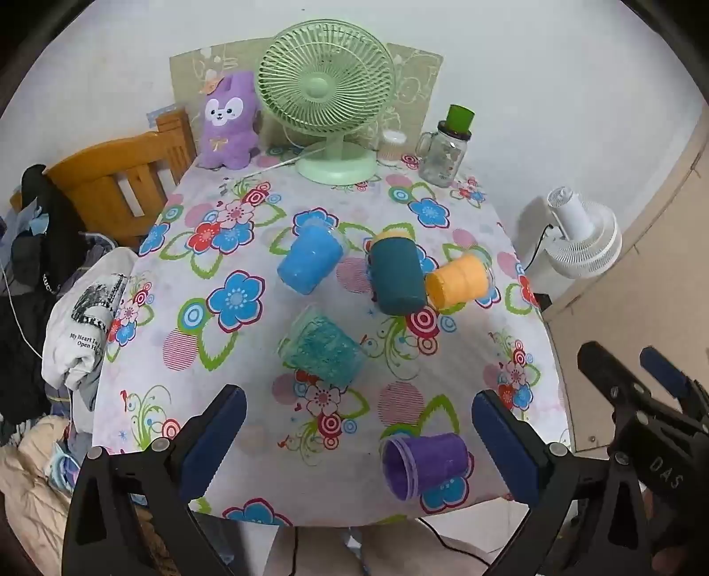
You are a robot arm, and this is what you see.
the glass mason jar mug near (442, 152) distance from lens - 0.47 meters
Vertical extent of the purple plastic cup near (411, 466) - 0.07 meters
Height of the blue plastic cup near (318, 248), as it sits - 0.07 meters
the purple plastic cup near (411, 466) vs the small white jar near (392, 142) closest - The purple plastic cup
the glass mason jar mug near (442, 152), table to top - 0.13 meters
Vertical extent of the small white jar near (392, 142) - 0.07 meters
